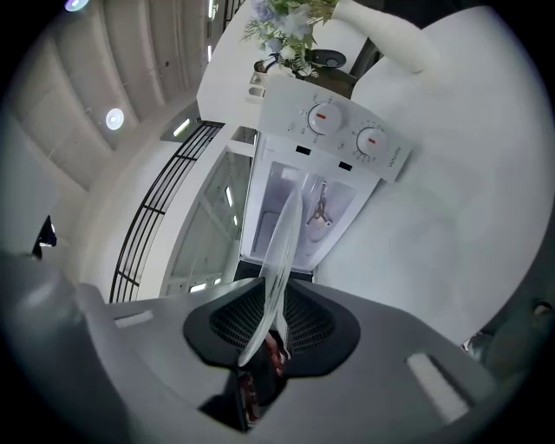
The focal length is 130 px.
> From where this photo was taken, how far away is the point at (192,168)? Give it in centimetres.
243.9
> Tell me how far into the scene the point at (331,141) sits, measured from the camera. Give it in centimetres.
16.1
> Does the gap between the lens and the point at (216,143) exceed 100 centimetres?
Yes.
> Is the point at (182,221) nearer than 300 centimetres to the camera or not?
Yes.
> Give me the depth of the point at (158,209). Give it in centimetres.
215.5
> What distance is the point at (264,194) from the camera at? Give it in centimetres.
25.2
